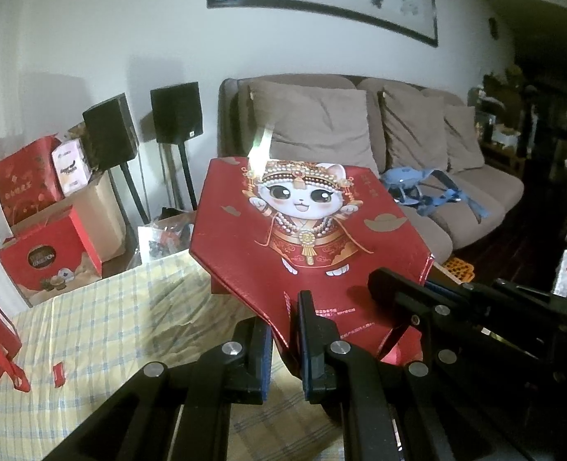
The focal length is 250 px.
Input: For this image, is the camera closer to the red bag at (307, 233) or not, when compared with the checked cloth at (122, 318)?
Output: yes
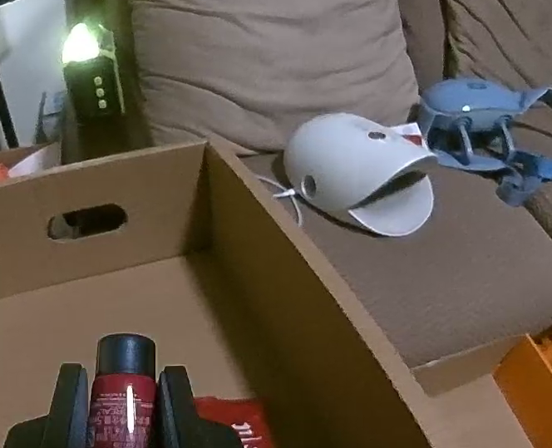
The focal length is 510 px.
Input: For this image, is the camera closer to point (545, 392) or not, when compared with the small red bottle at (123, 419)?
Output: no
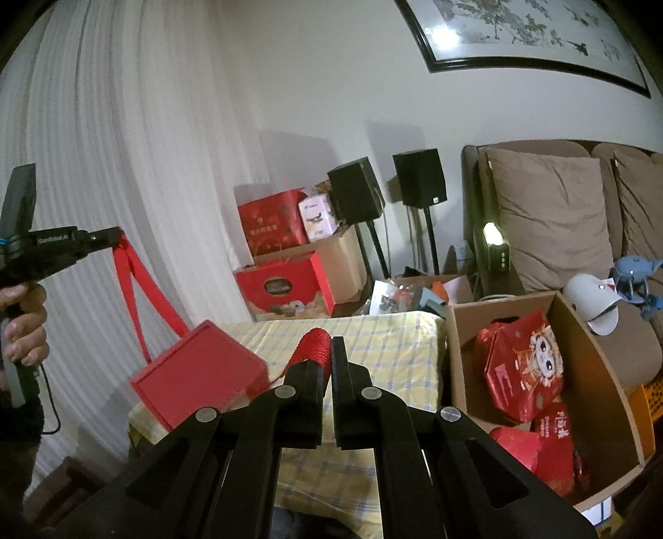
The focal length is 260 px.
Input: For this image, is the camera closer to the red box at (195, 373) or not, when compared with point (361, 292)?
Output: yes
